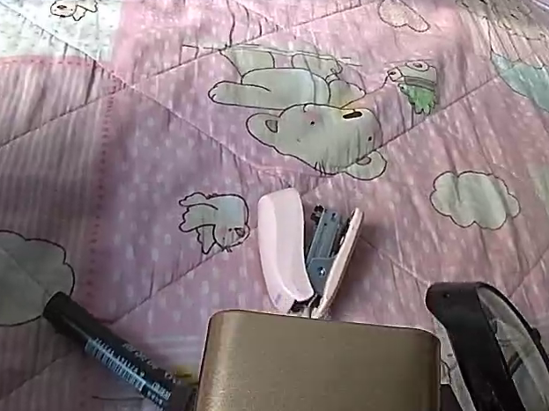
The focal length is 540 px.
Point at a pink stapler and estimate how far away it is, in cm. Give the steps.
Position in the image: (303, 270)
Edge pixels: (258, 241), (345, 269)
Size in the image = sqrt((345 - 258)^2 + (269 - 241)^2) = 91 px
Real size: about 4.2 cm
Depth = focal length * real size / size in the image = 540 * 4.2 / 91 = 24.9 cm
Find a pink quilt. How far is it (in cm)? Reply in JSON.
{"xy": [92, 76], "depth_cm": 28.5}
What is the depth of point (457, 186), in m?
0.324
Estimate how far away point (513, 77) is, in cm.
42.1
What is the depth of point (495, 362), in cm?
16.7
